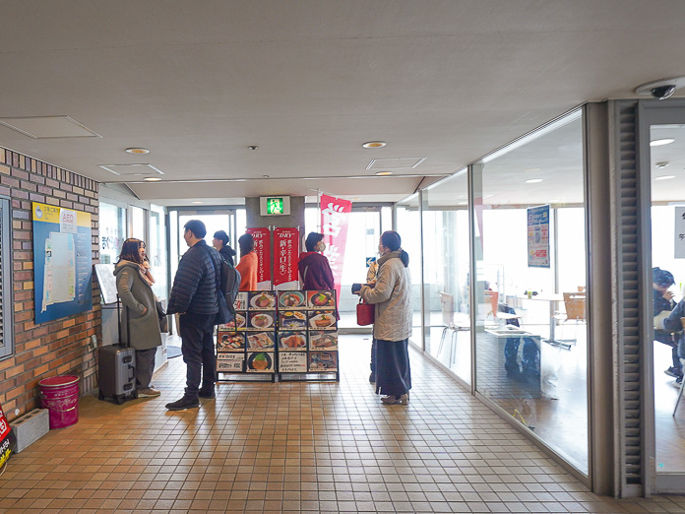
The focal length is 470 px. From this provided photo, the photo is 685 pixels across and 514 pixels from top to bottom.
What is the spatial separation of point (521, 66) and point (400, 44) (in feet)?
2.30

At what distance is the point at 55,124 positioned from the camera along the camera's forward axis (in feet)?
9.49

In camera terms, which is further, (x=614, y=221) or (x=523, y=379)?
(x=523, y=379)

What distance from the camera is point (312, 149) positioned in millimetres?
4006

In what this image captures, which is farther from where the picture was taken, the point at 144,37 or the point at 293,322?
the point at 293,322

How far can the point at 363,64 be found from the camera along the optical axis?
223 cm

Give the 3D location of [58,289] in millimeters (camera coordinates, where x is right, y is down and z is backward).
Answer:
(-2633, 306, -4097)

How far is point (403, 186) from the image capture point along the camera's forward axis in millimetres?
6885

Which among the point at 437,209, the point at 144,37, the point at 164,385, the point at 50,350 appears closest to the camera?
the point at 144,37

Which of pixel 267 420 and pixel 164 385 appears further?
pixel 164 385

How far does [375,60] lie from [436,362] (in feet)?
15.6

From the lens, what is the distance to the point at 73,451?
3323 millimetres

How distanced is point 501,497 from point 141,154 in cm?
367

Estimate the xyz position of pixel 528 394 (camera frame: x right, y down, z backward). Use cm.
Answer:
(148, 111, -404)

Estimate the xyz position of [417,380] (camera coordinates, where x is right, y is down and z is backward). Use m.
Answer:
(0.83, 1.40, -5.51)

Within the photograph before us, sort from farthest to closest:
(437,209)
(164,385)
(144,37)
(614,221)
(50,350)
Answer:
(437,209) → (164,385) → (50,350) → (614,221) → (144,37)

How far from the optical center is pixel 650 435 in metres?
3.05

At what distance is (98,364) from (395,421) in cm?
291

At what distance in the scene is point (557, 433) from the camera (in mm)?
3593

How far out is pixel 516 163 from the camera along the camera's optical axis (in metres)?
4.05

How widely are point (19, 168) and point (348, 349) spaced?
4929 millimetres

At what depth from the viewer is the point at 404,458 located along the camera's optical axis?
3422 mm

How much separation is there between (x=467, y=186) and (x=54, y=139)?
388 cm
